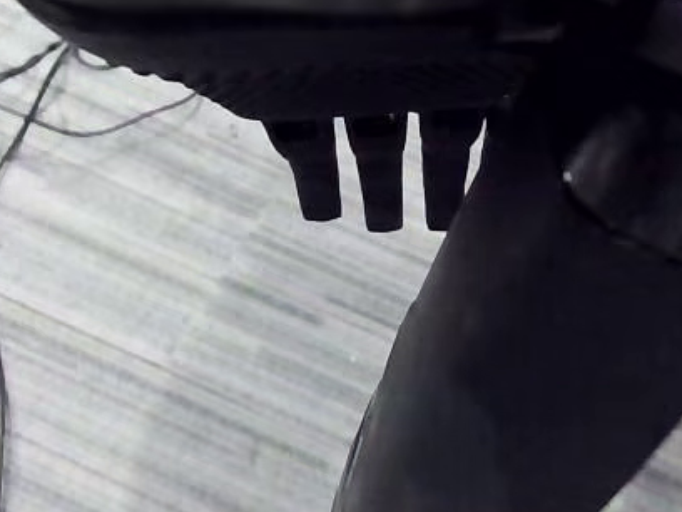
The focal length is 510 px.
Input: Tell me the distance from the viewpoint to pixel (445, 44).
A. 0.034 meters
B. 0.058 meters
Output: B.
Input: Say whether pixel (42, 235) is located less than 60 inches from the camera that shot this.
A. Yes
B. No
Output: A.
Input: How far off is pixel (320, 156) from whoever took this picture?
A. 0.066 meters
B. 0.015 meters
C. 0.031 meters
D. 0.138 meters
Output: D.
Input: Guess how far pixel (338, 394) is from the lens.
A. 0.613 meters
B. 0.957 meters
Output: A.
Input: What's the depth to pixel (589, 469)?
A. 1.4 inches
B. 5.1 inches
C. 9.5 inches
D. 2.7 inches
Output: D.
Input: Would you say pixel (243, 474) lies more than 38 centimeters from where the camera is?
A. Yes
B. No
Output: A.
